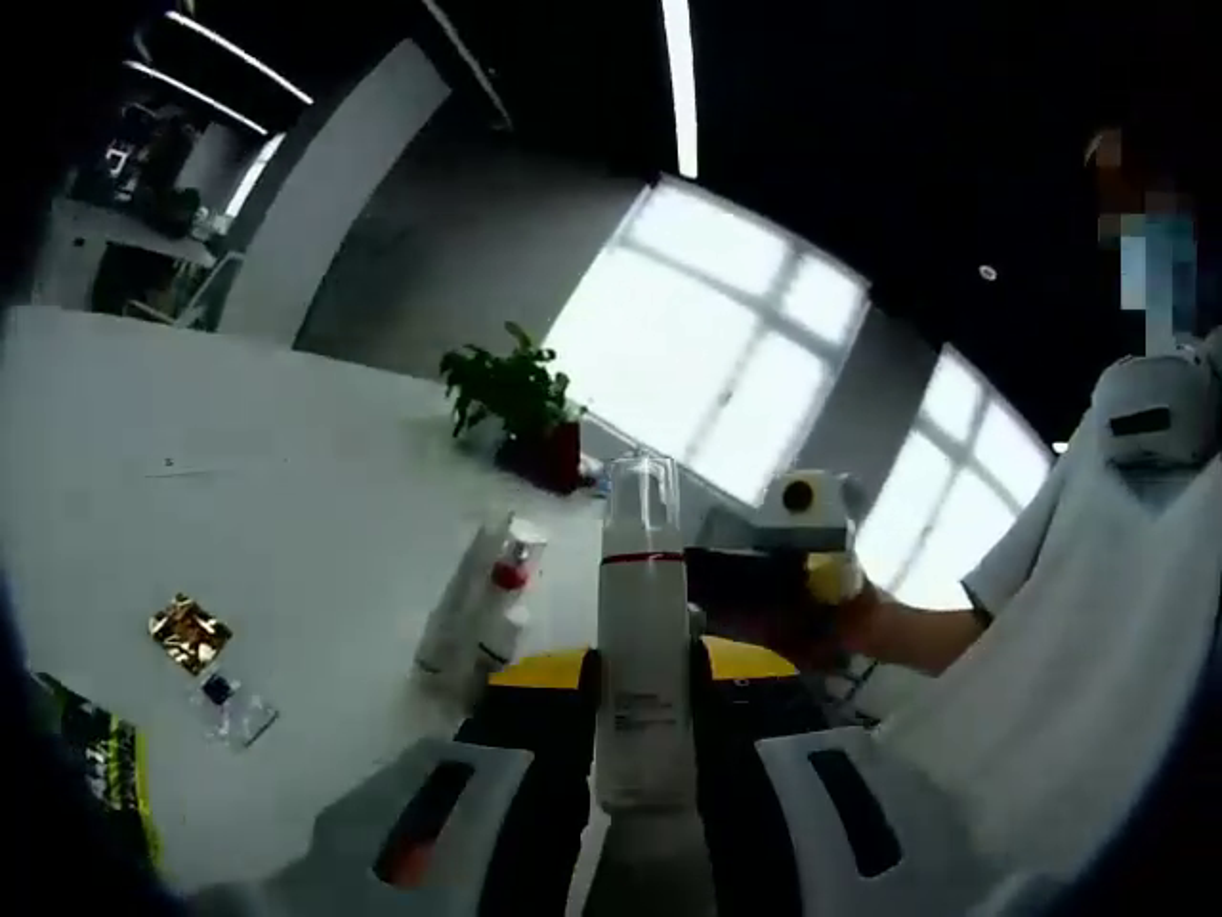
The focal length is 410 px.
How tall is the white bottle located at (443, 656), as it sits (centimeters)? 17.2 centimetres
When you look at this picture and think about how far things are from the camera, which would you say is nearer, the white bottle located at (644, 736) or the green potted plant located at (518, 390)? The white bottle
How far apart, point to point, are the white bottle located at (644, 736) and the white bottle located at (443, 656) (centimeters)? 26.4 centimetres
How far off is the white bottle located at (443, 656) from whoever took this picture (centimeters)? 28.4 centimetres
